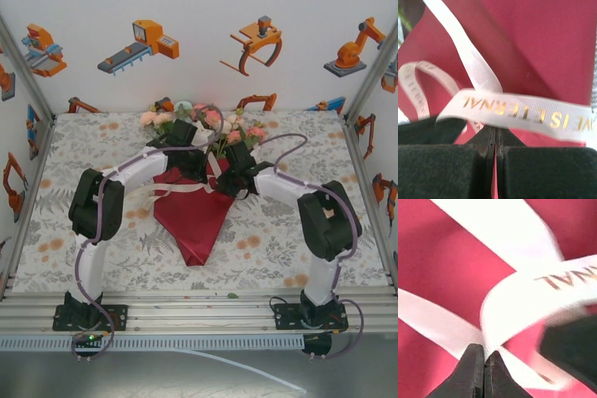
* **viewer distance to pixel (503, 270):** 17.5 cm
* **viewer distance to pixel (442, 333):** 17.0 cm
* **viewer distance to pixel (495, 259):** 17.3 cm
